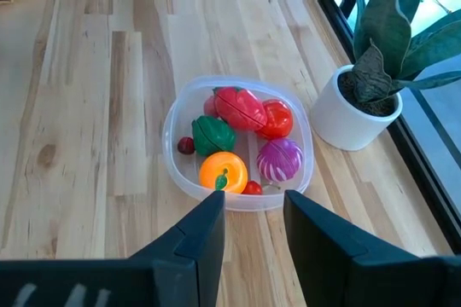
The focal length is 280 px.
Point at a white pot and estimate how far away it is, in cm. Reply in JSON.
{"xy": [345, 127], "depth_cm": 36.6}
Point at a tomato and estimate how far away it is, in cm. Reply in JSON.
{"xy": [277, 128], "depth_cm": 34.3}
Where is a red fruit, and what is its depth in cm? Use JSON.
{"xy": [186, 146], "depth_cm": 33.5}
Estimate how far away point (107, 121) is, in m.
0.351
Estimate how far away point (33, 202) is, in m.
0.288
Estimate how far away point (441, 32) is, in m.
0.279
